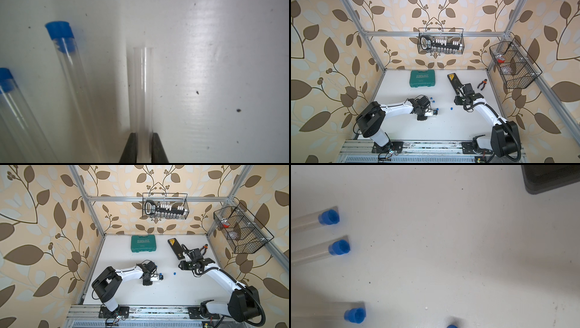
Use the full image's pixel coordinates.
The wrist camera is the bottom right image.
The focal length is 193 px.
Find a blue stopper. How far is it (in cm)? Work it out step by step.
Position in the image: (355, 315)
Edges: (343, 315), (365, 315)
Size in pixels = 365 − 343 = 22 px
Real size ≈ 2.4 cm
Depth = focal length × real size / size in pixels = 193 × 2.4 / 22 = 21.1 cm
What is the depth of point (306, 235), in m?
0.257
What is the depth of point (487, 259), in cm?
19.4
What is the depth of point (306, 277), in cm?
25.7
